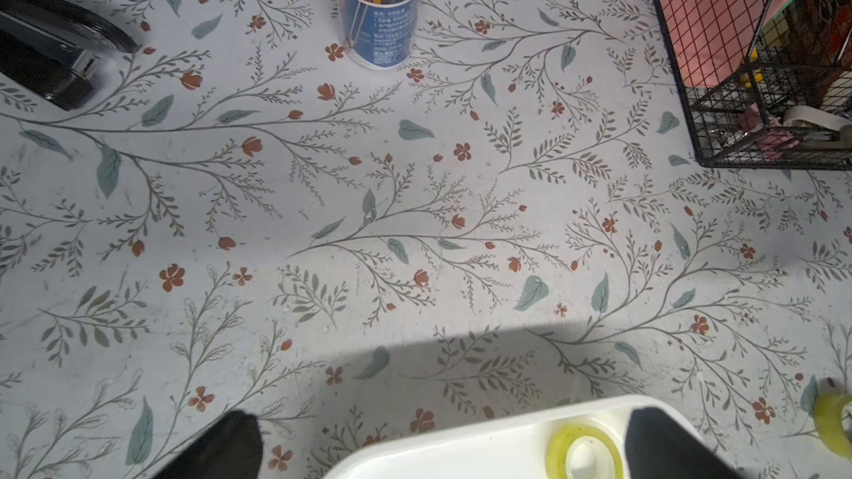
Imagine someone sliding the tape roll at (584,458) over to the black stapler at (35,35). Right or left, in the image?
left
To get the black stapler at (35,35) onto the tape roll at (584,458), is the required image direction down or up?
down
